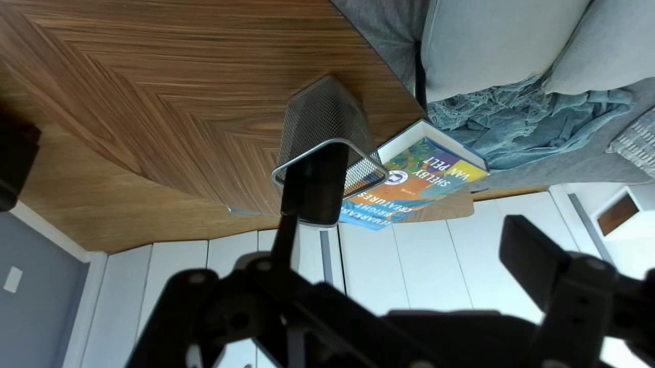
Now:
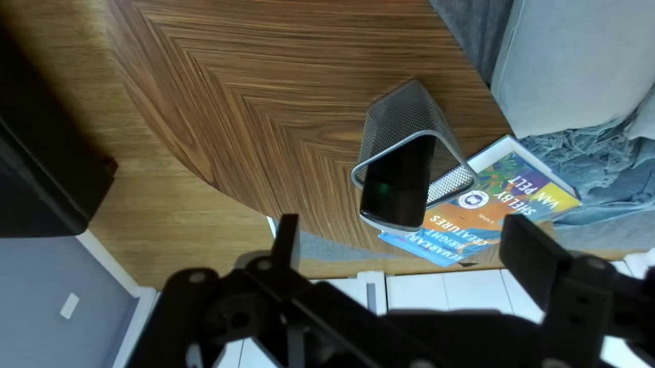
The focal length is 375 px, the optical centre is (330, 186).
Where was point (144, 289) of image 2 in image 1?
[93, 254]
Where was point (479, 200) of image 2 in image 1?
[399, 178]
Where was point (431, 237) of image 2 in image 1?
[361, 209]
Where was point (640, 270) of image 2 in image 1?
[561, 198]
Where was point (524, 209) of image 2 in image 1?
[440, 182]
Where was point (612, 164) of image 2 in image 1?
[531, 116]
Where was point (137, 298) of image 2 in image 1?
[87, 263]
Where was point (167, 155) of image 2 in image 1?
hidden
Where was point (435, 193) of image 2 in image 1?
[354, 182]
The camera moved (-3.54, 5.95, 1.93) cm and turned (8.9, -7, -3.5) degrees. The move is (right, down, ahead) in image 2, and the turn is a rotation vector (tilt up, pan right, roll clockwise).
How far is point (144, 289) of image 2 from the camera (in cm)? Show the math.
Match in image 1: (93, 254)
Lens distortion: small
Corrected for the turn = (93, 254) rotated by (-8.9, 7, 3.5) degrees = (140, 297)
Shift in y = 297 - 289 = 8 px, too small to triangulate
Depth by eye ≈ 273.9 cm
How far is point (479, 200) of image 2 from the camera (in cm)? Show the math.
Match in image 1: (399, 178)
Lens distortion: small
Corrected for the turn = (399, 178) rotated by (-8.9, 7, 3.5) degrees = (447, 243)
Shift in y = 243 - 200 = 43 px
Pixels from centre = 243 - 186 = 57 px
Depth = (focal length * move down - pixels from centre * move ahead) / shift = (375 * 5.95 - 57 * 1.93) / 43 = (2231.25 - 110.01) / 43 = 2121.24 / 43 = 49.3 cm
